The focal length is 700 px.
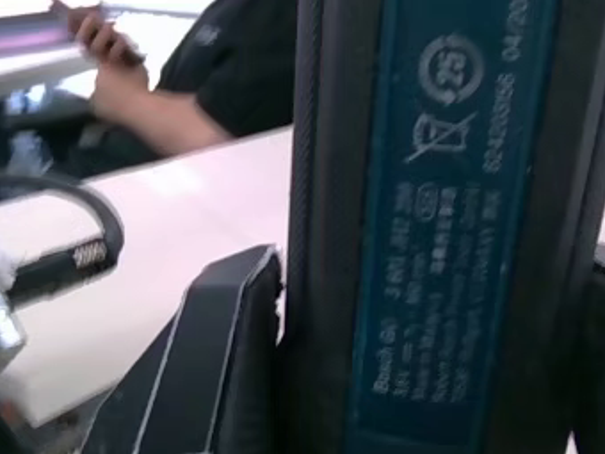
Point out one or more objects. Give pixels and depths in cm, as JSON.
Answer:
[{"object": "seated person", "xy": [226, 15], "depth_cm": 93.9}]

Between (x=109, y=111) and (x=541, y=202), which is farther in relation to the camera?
(x=109, y=111)

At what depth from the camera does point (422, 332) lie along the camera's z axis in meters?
0.067

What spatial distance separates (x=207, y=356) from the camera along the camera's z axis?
6.5 centimetres

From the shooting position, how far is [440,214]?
6.3 cm

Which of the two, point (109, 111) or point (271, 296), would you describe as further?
point (109, 111)

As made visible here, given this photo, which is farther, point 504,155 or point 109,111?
point 109,111

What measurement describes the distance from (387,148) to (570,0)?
0.020 metres

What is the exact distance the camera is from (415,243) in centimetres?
6.4

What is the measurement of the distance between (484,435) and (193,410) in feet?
0.101

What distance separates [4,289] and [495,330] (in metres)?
0.138

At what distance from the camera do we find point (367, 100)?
0.063m

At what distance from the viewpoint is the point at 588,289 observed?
0.232ft

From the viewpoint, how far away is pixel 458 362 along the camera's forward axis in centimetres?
6.7

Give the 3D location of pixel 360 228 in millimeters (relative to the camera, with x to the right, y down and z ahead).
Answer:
(6, 0, 66)

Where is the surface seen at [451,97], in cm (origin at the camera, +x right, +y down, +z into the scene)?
(1.3, -1.1, 6.1)

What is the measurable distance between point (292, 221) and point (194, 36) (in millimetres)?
927

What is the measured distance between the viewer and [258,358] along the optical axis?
0.242 feet
